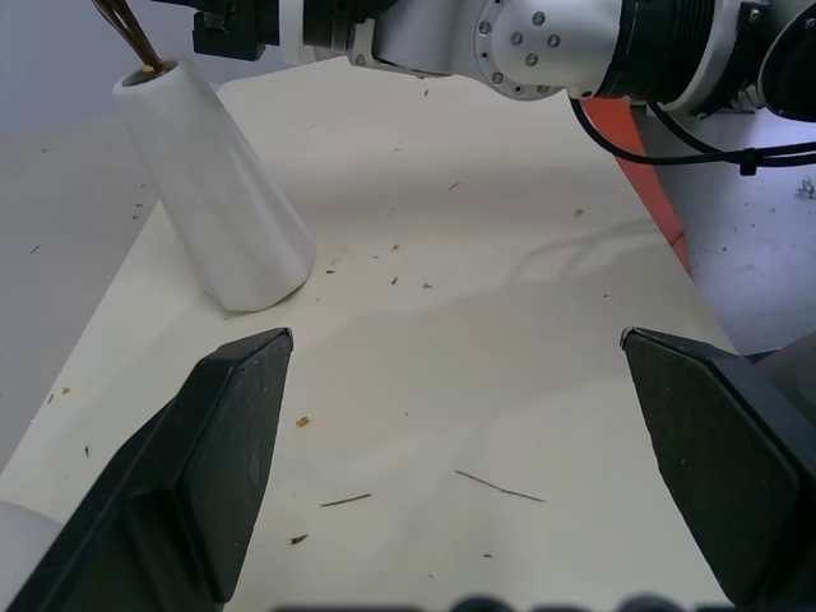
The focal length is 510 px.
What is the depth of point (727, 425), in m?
0.071
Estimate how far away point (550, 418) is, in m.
0.233
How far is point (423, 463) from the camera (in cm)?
23.1
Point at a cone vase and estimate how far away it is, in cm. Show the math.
Location: (209, 189)
Endpoints: (162, 74), (276, 303)
Size in pixels = sqrt((276 - 162)^2 + (303 - 74)^2) = 256 px
True size ≈ 14.3 cm
Distance = focal length * true size / size in pixels = 510 * 14.3 / 256 = 28.5 cm
